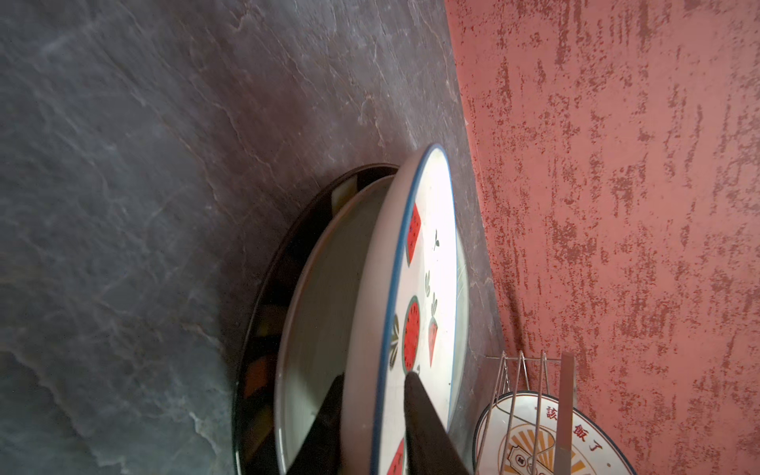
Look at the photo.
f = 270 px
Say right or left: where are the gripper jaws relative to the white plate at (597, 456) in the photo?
Left.
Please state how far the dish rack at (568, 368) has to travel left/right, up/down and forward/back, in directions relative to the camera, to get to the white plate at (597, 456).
Right: 2.4 cm; down: 9.1 cm; back: 1.6 cm.
